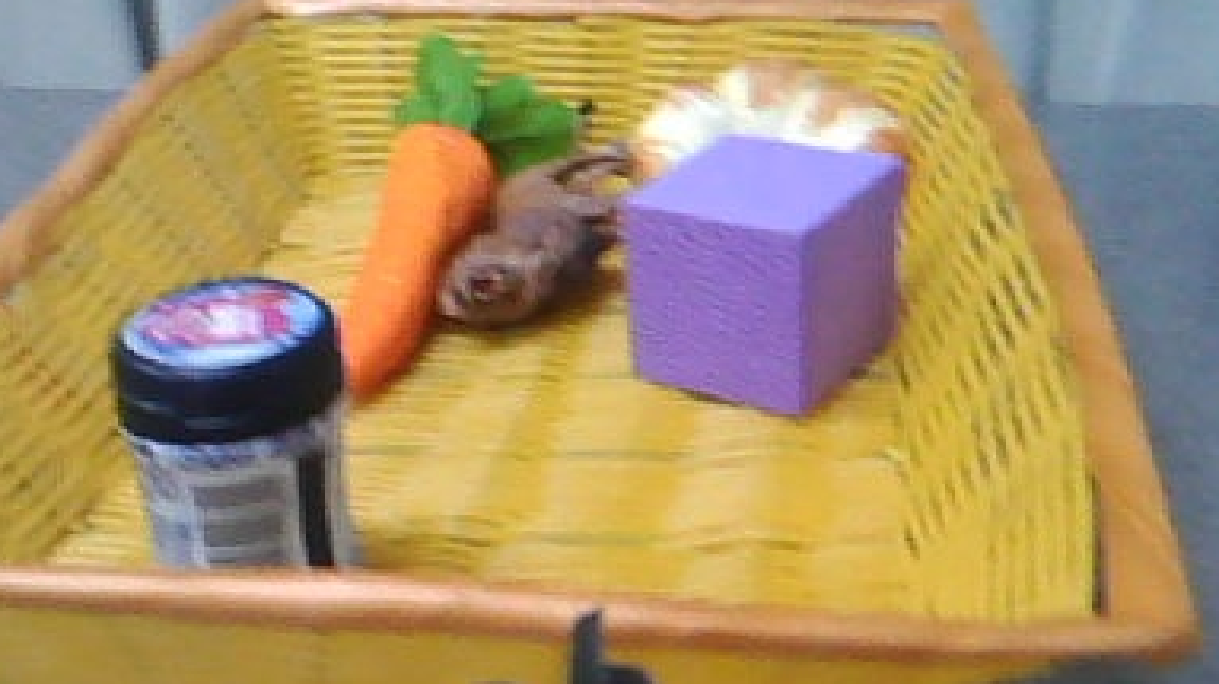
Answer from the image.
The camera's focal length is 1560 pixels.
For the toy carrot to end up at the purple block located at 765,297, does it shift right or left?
right
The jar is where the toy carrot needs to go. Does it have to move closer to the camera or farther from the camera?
closer
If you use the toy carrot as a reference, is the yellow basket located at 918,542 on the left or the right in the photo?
right
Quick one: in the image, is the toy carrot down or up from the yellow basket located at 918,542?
up
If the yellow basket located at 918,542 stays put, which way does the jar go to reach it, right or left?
right
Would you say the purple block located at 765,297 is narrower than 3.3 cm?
no
